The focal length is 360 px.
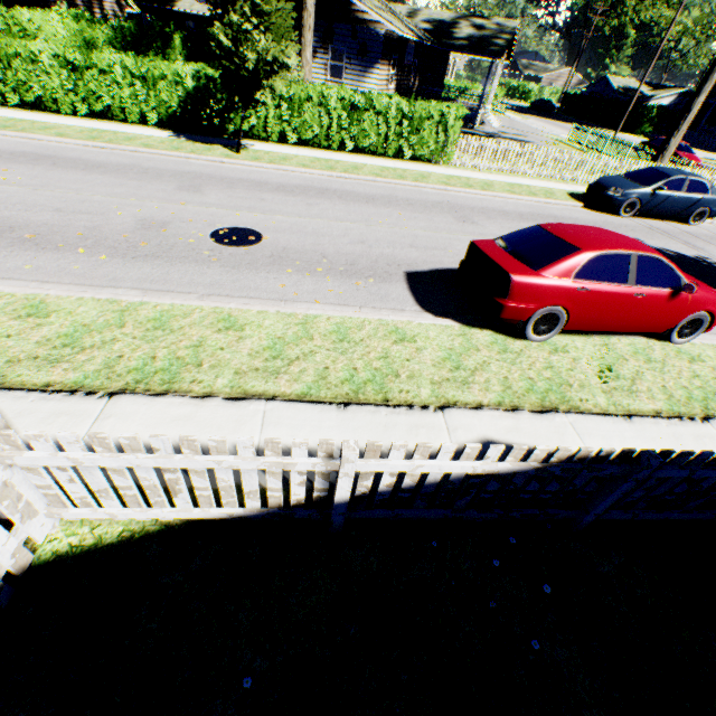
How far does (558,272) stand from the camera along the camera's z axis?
5.54 m

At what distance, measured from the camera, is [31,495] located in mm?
2824

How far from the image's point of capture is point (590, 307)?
5.84 m

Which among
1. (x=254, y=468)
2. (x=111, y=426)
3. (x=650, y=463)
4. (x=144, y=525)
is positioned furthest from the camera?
(x=111, y=426)

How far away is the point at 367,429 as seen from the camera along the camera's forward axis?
429 cm

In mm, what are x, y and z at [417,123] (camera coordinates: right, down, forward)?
(2540, -9948, 15195)

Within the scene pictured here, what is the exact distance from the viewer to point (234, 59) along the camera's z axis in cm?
1081

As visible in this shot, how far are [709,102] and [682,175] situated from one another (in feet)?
180

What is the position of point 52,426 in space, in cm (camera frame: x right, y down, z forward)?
(-322, 72, 377)

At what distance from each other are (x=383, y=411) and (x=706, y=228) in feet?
57.2

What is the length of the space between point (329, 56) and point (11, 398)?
79.4 feet

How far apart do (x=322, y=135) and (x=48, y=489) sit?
16.2 m

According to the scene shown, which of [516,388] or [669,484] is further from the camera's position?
[516,388]

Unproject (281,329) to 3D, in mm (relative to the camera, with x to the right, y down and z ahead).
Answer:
(-1182, -440, 5523)

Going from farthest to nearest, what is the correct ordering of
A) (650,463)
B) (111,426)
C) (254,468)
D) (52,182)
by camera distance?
(52,182)
(111,426)
(650,463)
(254,468)

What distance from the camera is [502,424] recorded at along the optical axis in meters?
4.63

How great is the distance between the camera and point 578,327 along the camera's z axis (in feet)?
20.2

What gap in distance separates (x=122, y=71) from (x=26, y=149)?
5416 mm

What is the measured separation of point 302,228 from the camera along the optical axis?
885 centimetres

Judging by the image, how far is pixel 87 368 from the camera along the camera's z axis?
4.43m

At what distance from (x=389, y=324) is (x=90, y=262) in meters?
5.52

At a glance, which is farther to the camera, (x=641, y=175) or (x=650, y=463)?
(x=641, y=175)

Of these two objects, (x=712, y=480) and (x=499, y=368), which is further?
(x=499, y=368)
